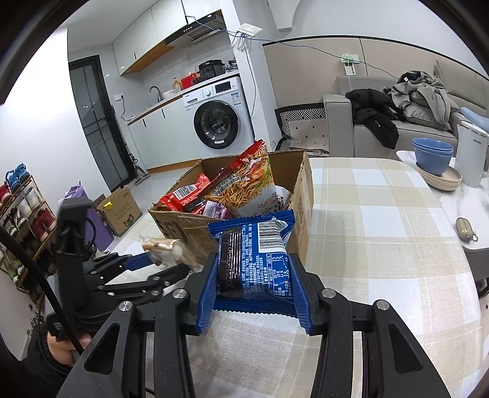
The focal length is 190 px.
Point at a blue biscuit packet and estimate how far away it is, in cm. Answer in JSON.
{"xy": [252, 254], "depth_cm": 11.0}
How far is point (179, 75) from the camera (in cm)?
178.7
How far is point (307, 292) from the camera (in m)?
0.076
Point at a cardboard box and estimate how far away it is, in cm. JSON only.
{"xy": [119, 209], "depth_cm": 124.8}
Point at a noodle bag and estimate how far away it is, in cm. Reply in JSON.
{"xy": [243, 187], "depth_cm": 17.2}
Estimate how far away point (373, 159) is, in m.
0.420
